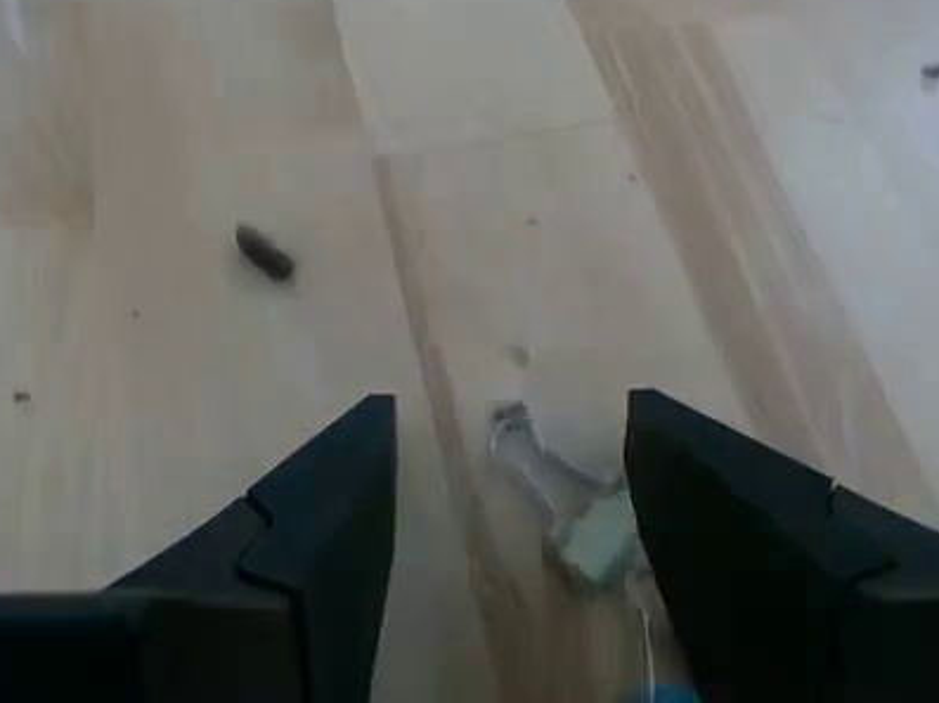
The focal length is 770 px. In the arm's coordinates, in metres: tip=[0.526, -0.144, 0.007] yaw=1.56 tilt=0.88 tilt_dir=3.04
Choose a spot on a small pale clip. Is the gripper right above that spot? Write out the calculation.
Small pale clip: pixel (566, 507)
Spot straight below the gripper: (502, 422)
Error right in the picture: about 0.008 m
Error up in the picture: about -0.012 m
Picture right, in the arm's axes = (cos(yaw), sin(yaw)) = (cos(1.56), sin(1.56)) = (0.011, 1.000)
Picture up, in the arm's axes = (-sin(yaw), cos(yaw)) = (-1.000, 0.011)
Move = error right * picture right + error up * picture up = 0.008 * (0.011, 1.000) + (-0.012) * (-1.000, 0.011) = (0.012, 0.008) m
Target = tip + move = (0.526, -0.144) + (0.012, 0.008) = (0.538, -0.136) m
Length of the move = sqrt(0.012^2 + 0.008^2) = 0.014 m
Lined up (within 0.02 m)? 0.014 < 0.02, so yes
